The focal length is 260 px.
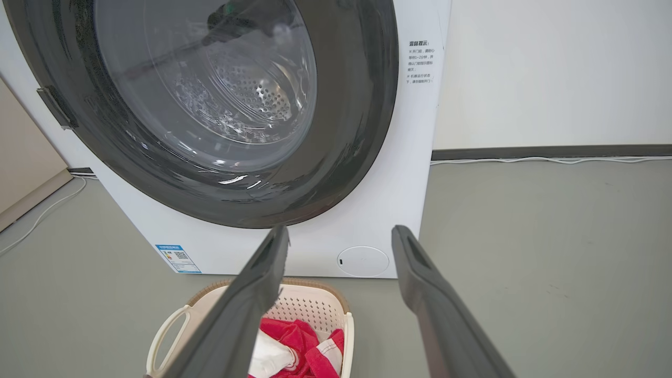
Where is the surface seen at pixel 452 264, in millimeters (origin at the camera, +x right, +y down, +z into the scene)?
(282, 180, 627)

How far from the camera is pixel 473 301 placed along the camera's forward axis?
21.67 inches

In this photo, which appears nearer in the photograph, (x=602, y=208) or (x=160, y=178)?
(x=160, y=178)

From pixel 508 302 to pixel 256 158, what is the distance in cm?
58.8

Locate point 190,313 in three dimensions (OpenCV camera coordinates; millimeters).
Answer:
(-258, 219, 452)

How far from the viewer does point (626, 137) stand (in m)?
0.77

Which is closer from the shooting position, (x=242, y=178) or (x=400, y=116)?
(x=400, y=116)

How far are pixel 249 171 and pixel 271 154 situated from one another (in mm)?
48

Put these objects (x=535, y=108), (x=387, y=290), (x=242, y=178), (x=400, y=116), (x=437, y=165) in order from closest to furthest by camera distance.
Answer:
(x=400, y=116) < (x=242, y=178) < (x=387, y=290) < (x=535, y=108) < (x=437, y=165)

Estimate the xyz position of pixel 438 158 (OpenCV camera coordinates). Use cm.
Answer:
(34.9, -10.7, 88.5)

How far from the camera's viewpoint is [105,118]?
0.38 meters

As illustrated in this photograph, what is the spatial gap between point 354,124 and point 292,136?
0.357ft

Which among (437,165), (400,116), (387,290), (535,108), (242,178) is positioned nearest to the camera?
(400,116)

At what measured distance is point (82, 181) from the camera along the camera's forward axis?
1.12 metres

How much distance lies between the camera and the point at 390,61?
0.896ft

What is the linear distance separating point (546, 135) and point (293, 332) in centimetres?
90.9

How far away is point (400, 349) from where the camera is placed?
489mm

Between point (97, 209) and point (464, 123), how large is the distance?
135.5 centimetres

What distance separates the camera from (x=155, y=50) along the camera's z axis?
1.170ft

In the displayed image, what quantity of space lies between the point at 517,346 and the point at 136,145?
76.2 cm

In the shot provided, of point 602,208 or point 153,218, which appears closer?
point 153,218

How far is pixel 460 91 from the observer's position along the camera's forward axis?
2.403 ft

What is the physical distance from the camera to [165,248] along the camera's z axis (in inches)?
22.64
